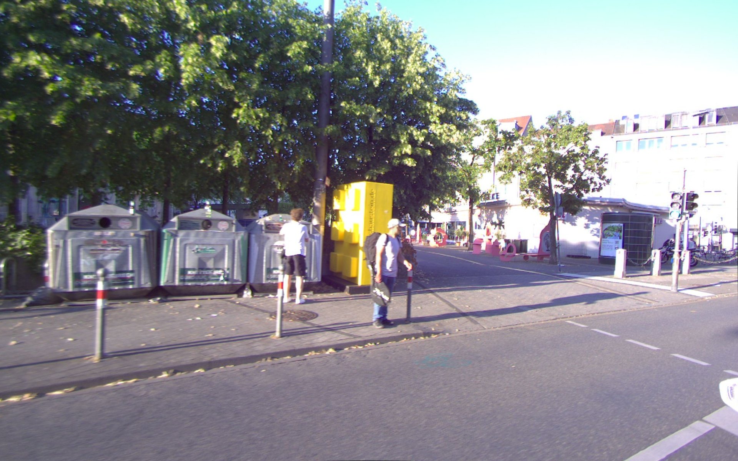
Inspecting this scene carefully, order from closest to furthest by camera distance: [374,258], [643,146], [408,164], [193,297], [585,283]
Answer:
[374,258]
[193,297]
[408,164]
[585,283]
[643,146]

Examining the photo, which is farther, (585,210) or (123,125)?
(585,210)

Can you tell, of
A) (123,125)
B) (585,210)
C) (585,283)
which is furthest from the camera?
(585,210)

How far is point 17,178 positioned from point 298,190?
6372 millimetres

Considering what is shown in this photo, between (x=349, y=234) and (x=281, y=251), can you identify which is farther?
(x=349, y=234)

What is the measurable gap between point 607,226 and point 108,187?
2207 centimetres

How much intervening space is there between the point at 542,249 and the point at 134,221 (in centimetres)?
2052

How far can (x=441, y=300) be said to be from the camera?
7.93 meters

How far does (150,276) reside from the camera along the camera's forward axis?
21.8 ft

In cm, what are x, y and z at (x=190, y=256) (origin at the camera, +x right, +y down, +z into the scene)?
(-329, 41, 689)

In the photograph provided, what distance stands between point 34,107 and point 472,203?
1302 inches

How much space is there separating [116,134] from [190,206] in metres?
2.97

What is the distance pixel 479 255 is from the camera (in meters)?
22.6

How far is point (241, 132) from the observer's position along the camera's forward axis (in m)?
8.14

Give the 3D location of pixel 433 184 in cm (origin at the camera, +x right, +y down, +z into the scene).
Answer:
(182, -139, 1119)

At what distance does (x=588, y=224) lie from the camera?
85.6 feet

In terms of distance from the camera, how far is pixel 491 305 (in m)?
7.74

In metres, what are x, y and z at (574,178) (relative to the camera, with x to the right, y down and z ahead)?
(10.52, -2.73, 19.64)

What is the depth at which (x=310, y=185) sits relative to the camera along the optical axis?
31.9 feet

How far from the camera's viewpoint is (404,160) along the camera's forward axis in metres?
9.33

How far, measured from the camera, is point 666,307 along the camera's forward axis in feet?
27.9

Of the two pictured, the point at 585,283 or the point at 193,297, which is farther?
the point at 585,283

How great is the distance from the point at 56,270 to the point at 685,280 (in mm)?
18309
